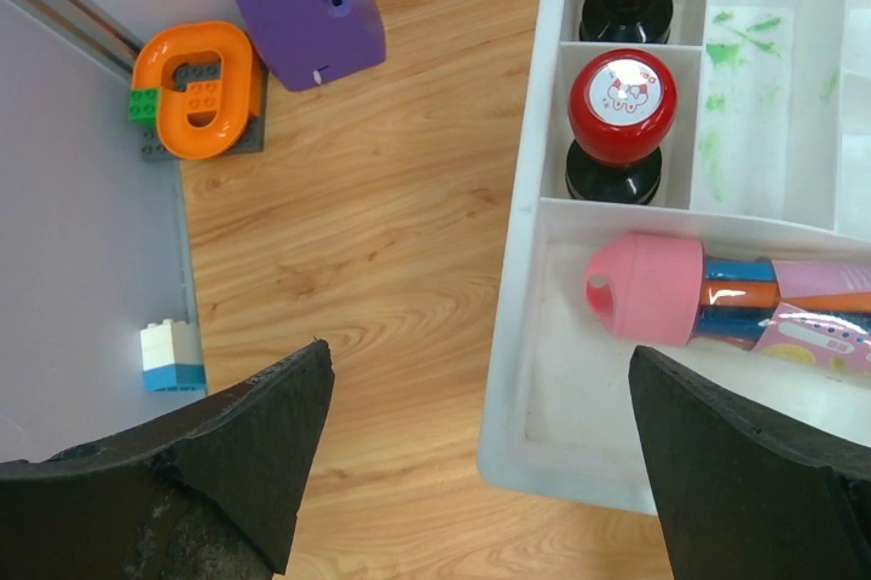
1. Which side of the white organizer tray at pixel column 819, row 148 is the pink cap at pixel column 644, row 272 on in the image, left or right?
Left
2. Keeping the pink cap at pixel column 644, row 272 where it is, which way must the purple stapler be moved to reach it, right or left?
Right
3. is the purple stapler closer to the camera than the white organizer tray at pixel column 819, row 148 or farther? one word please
Farther
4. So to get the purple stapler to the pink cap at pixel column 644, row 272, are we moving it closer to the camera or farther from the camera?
Closer
